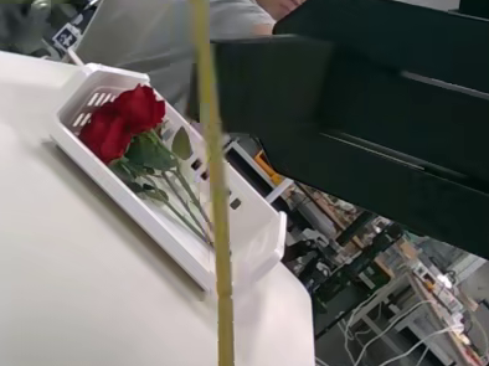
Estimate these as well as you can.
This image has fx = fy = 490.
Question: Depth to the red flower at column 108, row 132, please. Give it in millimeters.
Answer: The red flower at column 108, row 132 lies at roughly 670 millimeters from the camera.

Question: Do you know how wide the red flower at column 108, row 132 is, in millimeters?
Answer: The width of the red flower at column 108, row 132 is 59 millimeters.

